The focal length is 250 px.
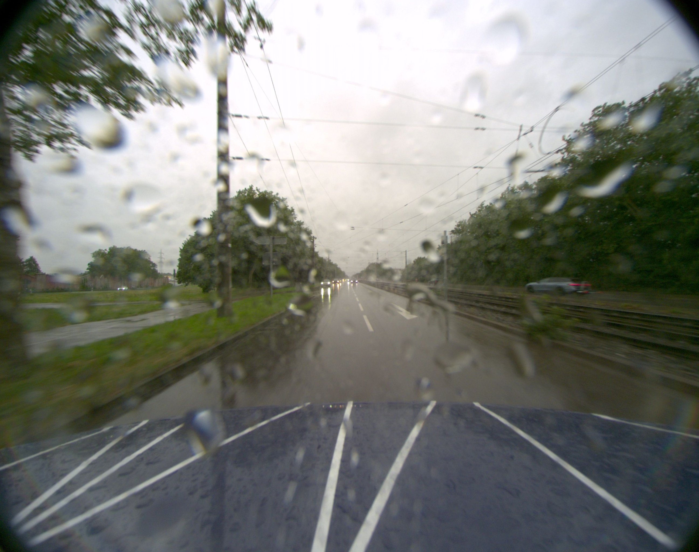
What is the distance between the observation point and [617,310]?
34.4 ft

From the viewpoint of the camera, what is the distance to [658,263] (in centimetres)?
2052

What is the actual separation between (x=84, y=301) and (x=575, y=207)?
157ft

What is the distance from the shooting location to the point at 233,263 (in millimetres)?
34906

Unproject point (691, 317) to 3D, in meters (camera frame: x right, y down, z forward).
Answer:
(11.71, 1.35, 8.43)

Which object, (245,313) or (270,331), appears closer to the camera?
(270,331)

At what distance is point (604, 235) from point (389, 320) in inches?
1105

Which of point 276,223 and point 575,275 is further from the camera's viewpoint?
point 276,223

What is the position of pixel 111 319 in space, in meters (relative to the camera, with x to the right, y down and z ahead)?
(-10.90, 1.84, 11.18)

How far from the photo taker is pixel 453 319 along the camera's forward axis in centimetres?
922

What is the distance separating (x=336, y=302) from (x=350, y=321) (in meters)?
7.09

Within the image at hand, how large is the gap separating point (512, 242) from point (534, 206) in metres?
7.22

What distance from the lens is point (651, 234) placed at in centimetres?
2079

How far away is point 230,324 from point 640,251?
33166 mm

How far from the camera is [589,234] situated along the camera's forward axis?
25513 mm

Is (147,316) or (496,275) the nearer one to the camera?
(147,316)

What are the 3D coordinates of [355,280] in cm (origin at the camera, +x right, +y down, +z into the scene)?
(131, 62, 7664)

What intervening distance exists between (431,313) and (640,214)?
23.5 metres

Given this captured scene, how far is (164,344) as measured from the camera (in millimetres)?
5596

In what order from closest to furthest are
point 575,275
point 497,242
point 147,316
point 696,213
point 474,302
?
point 147,316 → point 474,302 → point 696,213 → point 575,275 → point 497,242

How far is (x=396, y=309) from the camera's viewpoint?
484 inches

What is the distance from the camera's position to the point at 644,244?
2181cm

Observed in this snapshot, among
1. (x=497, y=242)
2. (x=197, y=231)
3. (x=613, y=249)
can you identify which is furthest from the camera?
(x=197, y=231)
